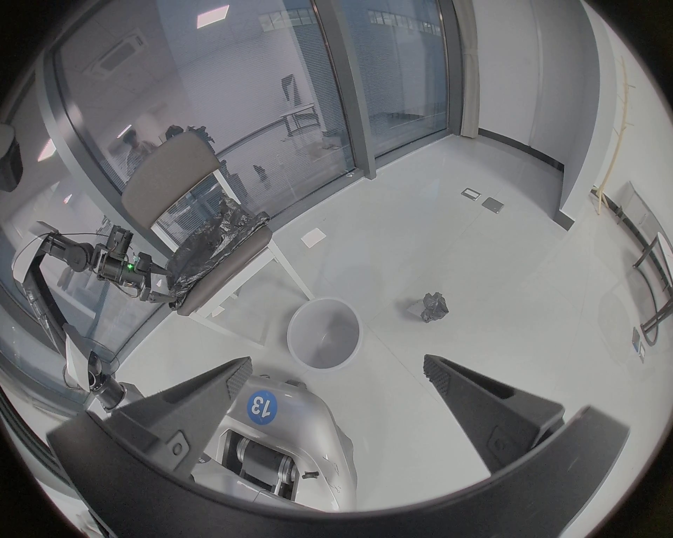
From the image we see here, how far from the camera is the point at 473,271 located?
72.8 cm

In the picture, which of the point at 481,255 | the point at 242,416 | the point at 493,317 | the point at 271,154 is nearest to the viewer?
the point at 242,416

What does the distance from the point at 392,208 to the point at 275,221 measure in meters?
0.794

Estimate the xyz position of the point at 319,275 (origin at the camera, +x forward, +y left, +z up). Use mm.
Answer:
(928, 85, -33)

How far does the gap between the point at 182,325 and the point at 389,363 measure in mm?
1274

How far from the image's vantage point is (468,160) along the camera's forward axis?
4.134ft

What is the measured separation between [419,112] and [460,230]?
1.410 m

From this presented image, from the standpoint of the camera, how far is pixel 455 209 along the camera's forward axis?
0.968 m

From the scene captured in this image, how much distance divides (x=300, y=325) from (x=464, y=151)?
2107 mm

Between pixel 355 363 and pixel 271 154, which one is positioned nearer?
pixel 355 363

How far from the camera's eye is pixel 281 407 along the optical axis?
395 mm

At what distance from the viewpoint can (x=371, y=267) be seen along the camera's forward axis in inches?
34.76

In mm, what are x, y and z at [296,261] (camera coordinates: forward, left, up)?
(1023, 225, 43)

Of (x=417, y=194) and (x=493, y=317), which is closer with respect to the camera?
(x=493, y=317)

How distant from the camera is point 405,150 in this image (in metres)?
1.461

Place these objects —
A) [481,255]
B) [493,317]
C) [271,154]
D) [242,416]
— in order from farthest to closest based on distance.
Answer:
[271,154], [481,255], [493,317], [242,416]

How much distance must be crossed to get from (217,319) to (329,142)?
1.378m

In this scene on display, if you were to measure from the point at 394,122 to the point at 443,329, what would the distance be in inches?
65.40

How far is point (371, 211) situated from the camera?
3.678 feet

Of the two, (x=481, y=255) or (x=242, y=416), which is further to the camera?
(x=481, y=255)

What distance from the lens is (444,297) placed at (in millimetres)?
703

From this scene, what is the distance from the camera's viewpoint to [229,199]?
0.587m

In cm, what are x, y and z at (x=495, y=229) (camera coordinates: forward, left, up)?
(81.1, -90.6, 22.4)
